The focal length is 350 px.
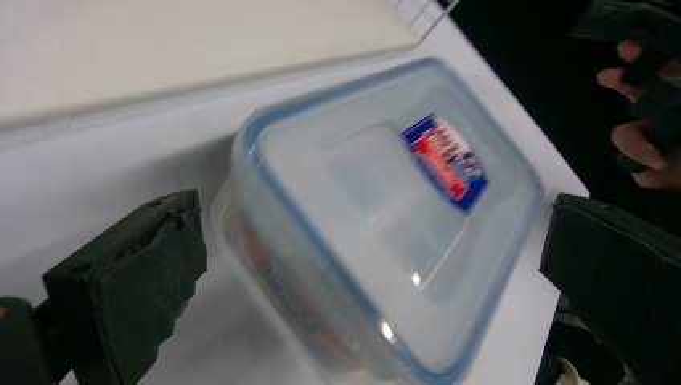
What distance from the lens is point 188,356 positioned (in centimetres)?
13.9

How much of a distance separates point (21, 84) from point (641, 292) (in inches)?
8.40

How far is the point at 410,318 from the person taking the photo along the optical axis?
0.404 feet

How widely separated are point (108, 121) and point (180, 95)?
39mm

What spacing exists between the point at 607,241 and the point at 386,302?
69mm

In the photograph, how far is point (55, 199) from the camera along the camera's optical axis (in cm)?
14.0

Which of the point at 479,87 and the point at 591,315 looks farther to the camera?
the point at 479,87

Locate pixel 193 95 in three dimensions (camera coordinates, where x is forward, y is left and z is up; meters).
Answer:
(0.199, 0.084, 0.056)

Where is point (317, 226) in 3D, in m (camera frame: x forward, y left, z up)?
(0.120, 0.008, -0.012)

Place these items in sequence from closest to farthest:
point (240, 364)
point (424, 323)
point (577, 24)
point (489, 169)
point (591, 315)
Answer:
point (591, 315), point (424, 323), point (240, 364), point (489, 169), point (577, 24)

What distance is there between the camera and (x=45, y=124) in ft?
0.481

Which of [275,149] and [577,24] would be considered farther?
[577,24]

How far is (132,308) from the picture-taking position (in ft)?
0.198

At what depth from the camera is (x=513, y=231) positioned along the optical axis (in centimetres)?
18.9

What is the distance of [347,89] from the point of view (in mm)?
168

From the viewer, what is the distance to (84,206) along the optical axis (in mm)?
145

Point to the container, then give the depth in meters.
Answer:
(378, 241), 0.132 meters

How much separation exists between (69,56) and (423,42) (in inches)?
14.23
